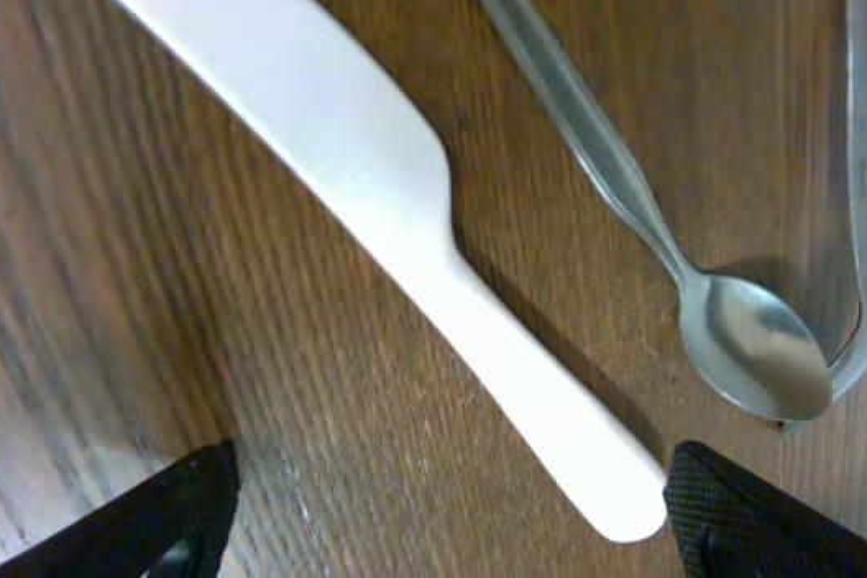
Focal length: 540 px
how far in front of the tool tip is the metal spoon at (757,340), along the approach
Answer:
4.0 cm or so.
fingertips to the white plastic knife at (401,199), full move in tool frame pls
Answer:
Looks like 0.9 cm to the left, 4.3 cm up and 2.3 cm forward.
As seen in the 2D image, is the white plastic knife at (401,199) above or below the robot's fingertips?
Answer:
The white plastic knife at (401,199) appears above the robot's fingertips in the 2D image.
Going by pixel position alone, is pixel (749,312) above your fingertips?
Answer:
Yes.
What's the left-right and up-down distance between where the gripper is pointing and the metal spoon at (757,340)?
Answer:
Move the gripper 7.5 cm to the right and 0.3 cm up.
